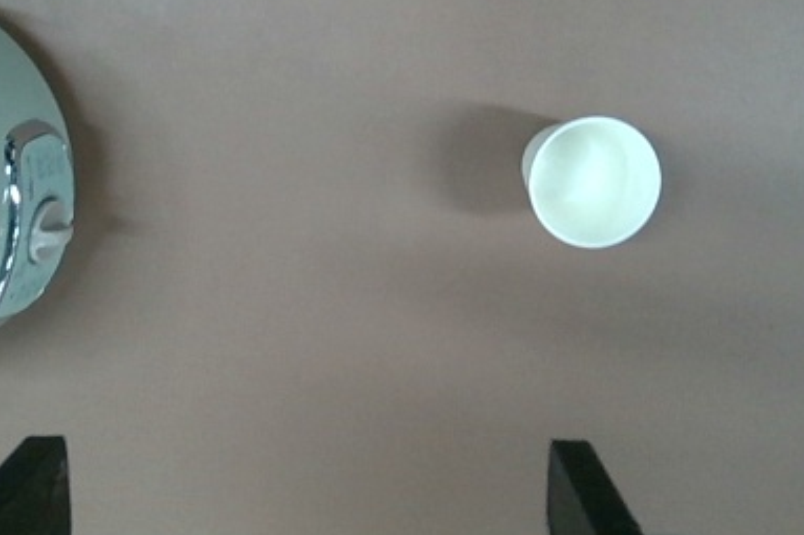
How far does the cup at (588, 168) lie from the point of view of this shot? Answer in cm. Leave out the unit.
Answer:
48
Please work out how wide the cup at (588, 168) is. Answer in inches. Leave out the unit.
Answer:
3
